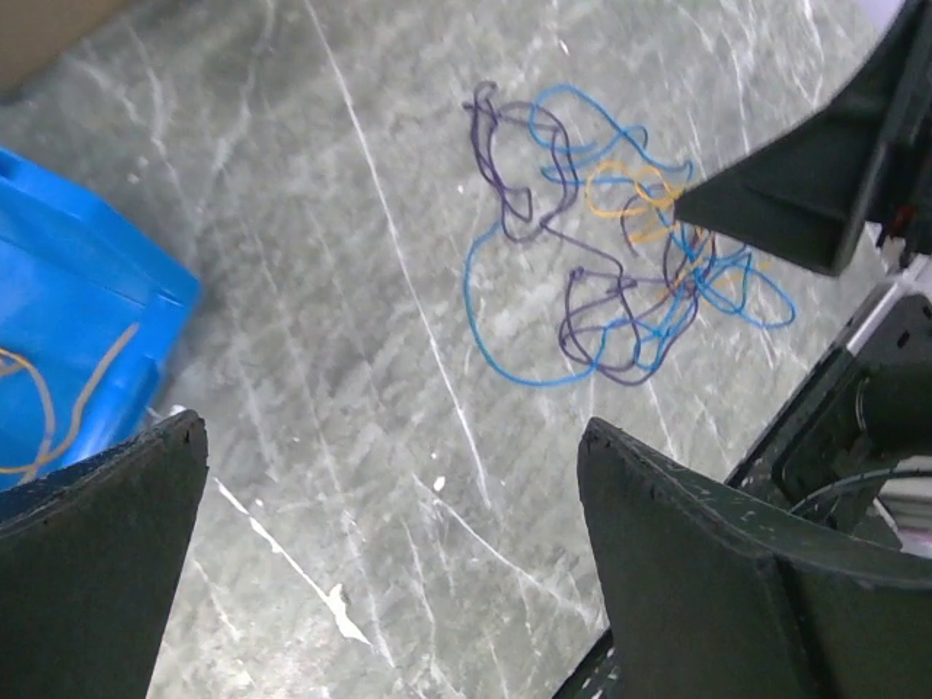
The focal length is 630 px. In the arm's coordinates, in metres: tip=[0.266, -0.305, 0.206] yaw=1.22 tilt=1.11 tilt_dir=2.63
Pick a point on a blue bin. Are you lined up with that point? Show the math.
Blue bin: at (61, 280)
Where the gripper would land if lowered vertically: (295, 454)
Gap right in the picture ≈ -0.117 m
Gap up in the picture ≈ 0.081 m
Picture right, in the arm's axes = (cos(yaw), sin(yaw)) = (cos(1.22), sin(1.22)) = (0.344, 0.939)
Picture up, in the arm's axes = (-sin(yaw), cos(yaw)) = (-0.939, 0.344)
Move = gap right · picture right + gap up · picture up = -0.117 · (0.344, 0.939) + 0.081 · (-0.939, 0.344) = (-0.116, -0.082) m
Target = tip + move = (0.266, -0.305) + (-0.116, -0.082) = (0.150, -0.387) m
Distance to move = √((-0.116)² + (-0.082)²) = 0.142 m
Lined up (within 0.02 m)? 0.142 ≥ 0.02, so no
